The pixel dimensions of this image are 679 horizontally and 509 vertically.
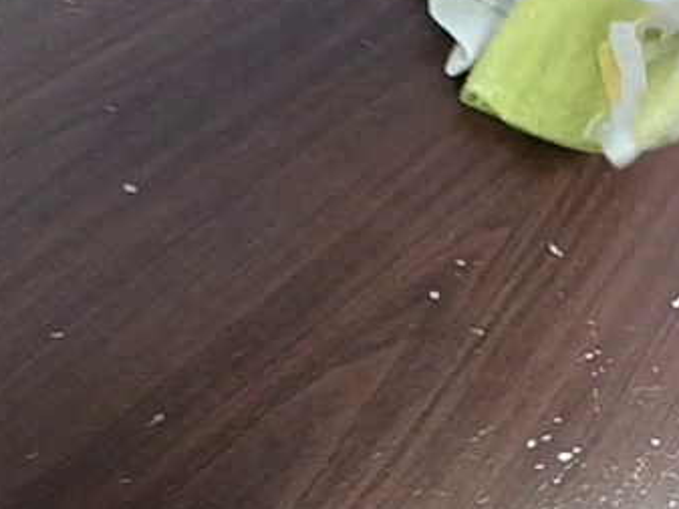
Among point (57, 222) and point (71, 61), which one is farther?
point (71, 61)

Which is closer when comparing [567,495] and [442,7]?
[567,495]

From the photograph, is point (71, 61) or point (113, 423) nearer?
point (113, 423)

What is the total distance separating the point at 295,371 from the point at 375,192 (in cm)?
9.8

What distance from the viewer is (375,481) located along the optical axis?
25.5cm

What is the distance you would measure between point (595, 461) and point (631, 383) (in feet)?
0.141

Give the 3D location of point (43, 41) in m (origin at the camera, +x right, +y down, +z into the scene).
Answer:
(-0.176, -0.121, 0.359)

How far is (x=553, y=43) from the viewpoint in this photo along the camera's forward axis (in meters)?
0.338

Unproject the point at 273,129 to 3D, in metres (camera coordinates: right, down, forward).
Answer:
(-0.034, -0.063, 0.338)

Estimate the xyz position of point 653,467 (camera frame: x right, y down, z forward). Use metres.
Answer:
(0.134, 0.095, 0.262)

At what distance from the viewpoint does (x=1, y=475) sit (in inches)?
9.53

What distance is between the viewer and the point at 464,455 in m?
0.262

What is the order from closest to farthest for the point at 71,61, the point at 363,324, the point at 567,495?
the point at 567,495, the point at 363,324, the point at 71,61

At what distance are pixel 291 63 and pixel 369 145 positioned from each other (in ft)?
0.231

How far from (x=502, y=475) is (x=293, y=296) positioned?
116 millimetres

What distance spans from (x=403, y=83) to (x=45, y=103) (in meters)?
0.196

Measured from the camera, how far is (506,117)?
0.338m

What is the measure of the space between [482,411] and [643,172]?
0.564 feet

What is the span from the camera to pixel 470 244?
313 mm

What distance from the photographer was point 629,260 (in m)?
0.315

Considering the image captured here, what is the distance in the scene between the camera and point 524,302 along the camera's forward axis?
300 mm

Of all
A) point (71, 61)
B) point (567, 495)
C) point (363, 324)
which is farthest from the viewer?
point (71, 61)

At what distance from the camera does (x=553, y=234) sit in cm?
32.0
